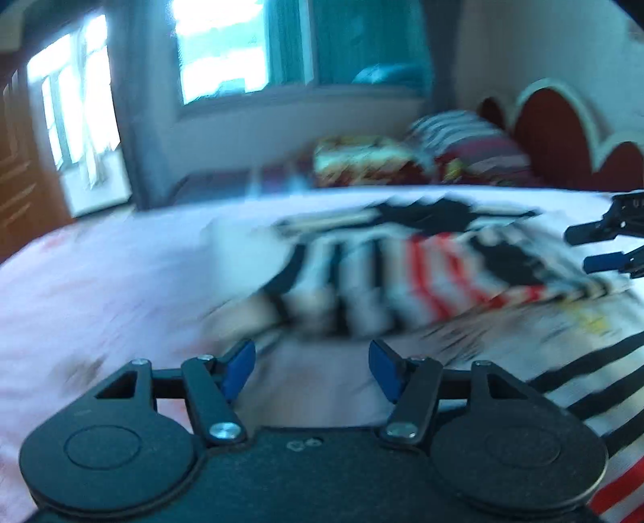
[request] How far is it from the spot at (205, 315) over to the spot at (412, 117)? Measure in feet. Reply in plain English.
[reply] About 6.4 feet.
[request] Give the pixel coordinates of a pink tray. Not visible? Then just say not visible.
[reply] not visible
